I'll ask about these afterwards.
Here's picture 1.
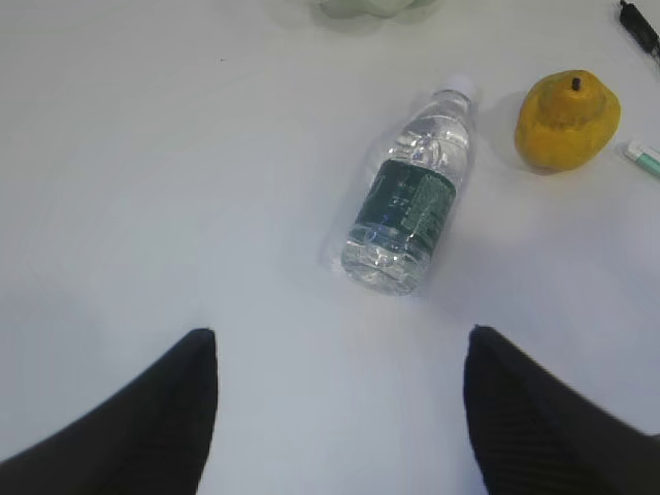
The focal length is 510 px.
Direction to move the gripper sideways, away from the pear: left.
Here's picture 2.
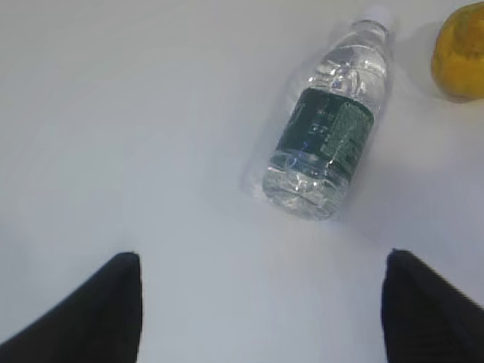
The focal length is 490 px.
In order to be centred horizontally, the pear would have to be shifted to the left.
